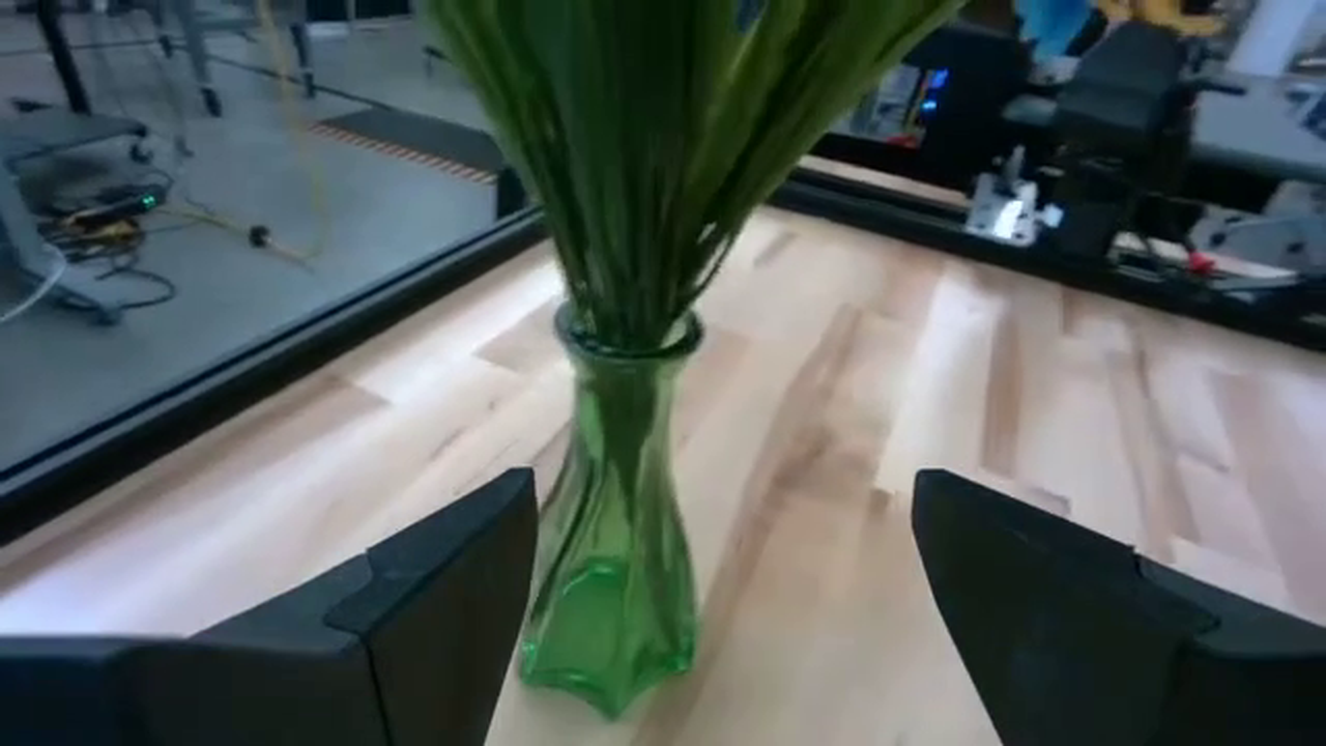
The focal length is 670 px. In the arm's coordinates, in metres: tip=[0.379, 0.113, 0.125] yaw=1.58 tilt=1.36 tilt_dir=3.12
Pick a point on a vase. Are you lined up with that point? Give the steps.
Vase: at (610, 628)
Going straight down, the gripper lands: below the image
Gap right in the image ≈ -0.017 m
Gap up in the image ≈ 0.049 m
Image right, in the arm's axes = (cos(yaw), sin(yaw)) = (cos(1.58), sin(1.58)) = (-0.009, 1.000)
Image up, in the arm's axes = (-sin(yaw), cos(yaw)) = (-1.000, -0.009)
Move = gap right · image right + gap up · image up = -0.017 · (-0.009, 1.000) + 0.049 · (-1.000, -0.009) = (-0.049, -0.017) m
New position = tip + move = (0.379, 0.113) + (-0.049, -0.017) = (0.330, 0.096) m
Length of the move = √((-0.049)² + (-0.017)²) = 0.052 m
Lined up (within 0.02 m)? 0.052 ≥ 0.02, so no
